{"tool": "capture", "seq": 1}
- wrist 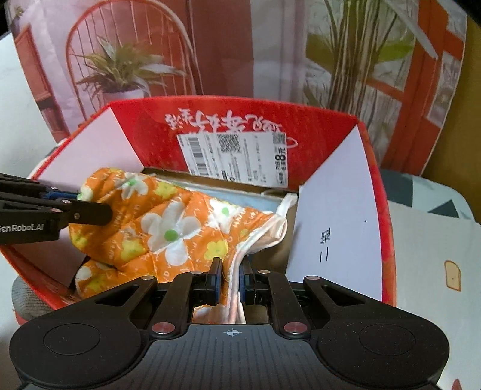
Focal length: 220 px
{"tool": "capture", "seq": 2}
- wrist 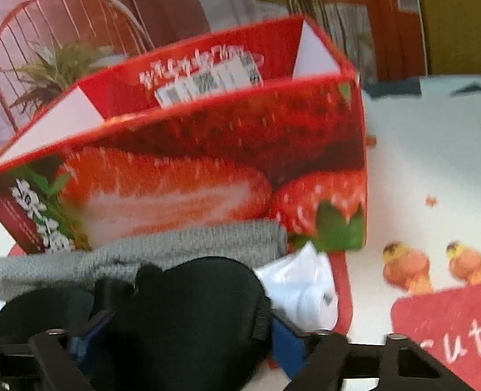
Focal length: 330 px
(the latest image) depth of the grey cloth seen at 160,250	0.214 meters
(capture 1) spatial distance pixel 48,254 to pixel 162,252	0.130 meters
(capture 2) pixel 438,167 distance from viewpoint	0.274 meters
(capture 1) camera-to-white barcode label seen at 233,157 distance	0.252 meters
